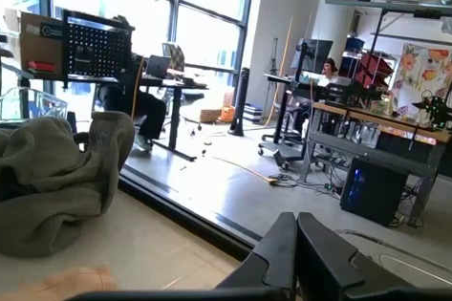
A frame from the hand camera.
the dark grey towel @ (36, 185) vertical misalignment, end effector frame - 8.2 cm down
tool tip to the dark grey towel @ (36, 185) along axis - 22.8 cm
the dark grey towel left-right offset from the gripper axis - 27.7 cm left
